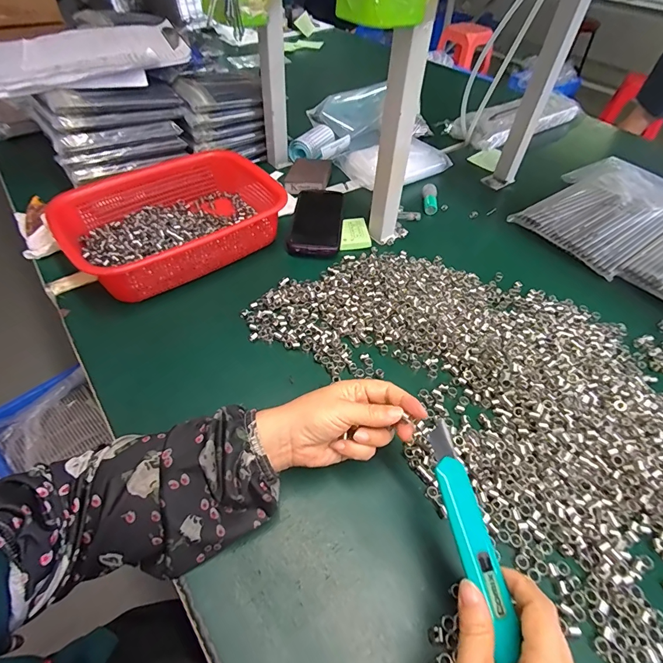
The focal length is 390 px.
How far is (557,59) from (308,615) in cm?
80.8

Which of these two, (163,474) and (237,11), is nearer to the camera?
(163,474)

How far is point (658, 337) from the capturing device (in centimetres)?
50.4

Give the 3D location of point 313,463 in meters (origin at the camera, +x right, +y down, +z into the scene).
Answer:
(-0.015, 0.114, 0.332)

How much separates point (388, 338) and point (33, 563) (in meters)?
0.374

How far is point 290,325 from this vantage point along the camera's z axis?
0.483 metres

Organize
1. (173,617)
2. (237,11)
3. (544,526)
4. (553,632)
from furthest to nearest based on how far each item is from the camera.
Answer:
1. (237,11)
2. (173,617)
3. (544,526)
4. (553,632)

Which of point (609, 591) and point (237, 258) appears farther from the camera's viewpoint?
point (237, 258)

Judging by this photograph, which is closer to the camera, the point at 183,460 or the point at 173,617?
the point at 183,460

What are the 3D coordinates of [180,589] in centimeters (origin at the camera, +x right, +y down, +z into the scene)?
(-11.9, 20.2, 30.3)

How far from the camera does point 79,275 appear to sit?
534 mm

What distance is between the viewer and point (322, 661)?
0.280 meters

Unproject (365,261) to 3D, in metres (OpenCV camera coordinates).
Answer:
(0.050, -0.102, 0.566)

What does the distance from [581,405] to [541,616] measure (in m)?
0.245

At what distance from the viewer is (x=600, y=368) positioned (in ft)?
1.472

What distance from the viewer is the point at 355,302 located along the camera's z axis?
0.502 metres

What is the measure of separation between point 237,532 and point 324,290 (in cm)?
30.7

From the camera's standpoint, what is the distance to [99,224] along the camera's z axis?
22.91 inches

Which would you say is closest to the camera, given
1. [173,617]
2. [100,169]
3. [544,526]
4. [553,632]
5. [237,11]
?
[553,632]

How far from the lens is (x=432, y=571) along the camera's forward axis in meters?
0.322

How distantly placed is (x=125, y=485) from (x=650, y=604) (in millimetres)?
423

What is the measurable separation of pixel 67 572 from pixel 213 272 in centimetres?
37.3

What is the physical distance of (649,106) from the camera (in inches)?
77.97
